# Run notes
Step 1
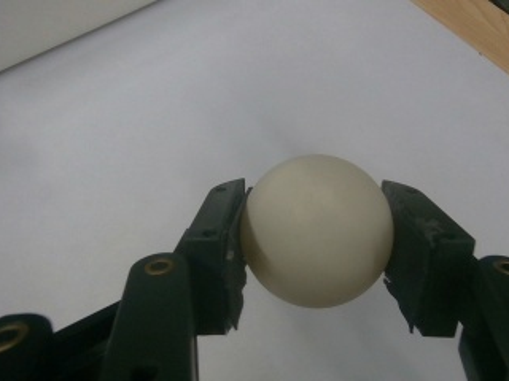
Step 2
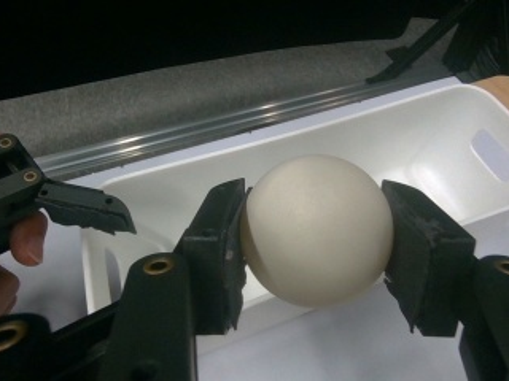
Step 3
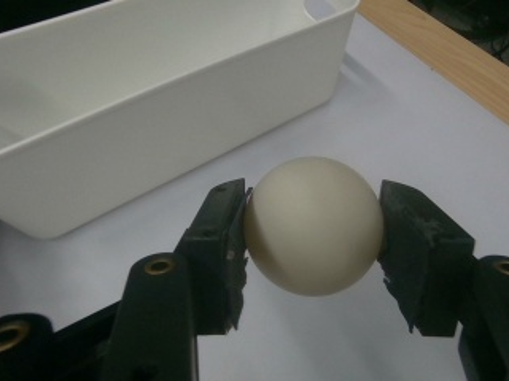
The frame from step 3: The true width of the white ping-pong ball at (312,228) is 4 centimeters.
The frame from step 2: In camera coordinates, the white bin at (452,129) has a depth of 28 centimeters.
